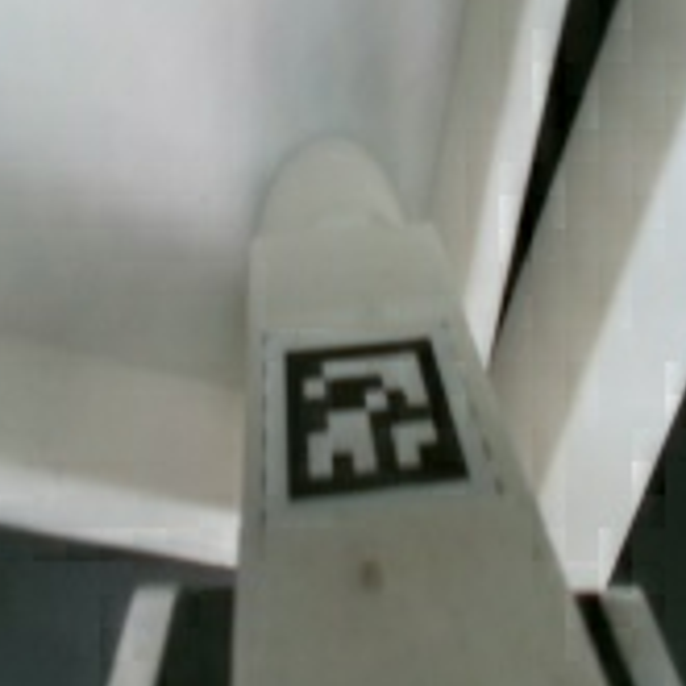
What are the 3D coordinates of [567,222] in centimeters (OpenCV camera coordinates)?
(4.7, -1.4, 13.8)

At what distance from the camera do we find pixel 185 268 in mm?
134

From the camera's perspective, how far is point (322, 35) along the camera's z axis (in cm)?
12.6

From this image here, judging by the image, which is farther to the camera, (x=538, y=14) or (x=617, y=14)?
(x=617, y=14)

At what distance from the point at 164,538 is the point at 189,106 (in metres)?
0.05

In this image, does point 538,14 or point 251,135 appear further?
point 251,135

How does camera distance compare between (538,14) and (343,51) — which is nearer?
(538,14)

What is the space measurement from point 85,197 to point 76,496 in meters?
0.03

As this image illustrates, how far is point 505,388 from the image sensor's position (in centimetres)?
14.9

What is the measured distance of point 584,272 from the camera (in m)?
0.13

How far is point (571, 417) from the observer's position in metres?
0.13

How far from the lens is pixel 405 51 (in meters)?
0.13

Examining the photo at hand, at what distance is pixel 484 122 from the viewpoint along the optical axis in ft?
0.39

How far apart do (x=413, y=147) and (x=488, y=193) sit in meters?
0.02

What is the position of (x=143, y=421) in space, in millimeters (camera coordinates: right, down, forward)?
(-40, 9, 134)

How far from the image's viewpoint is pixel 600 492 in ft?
0.43

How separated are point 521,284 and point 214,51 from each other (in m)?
0.07

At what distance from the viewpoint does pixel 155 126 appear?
126mm

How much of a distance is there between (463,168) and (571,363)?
0.03m

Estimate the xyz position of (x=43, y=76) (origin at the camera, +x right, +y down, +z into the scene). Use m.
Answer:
(-0.056, -0.028, 0.121)

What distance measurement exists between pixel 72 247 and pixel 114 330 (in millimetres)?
12
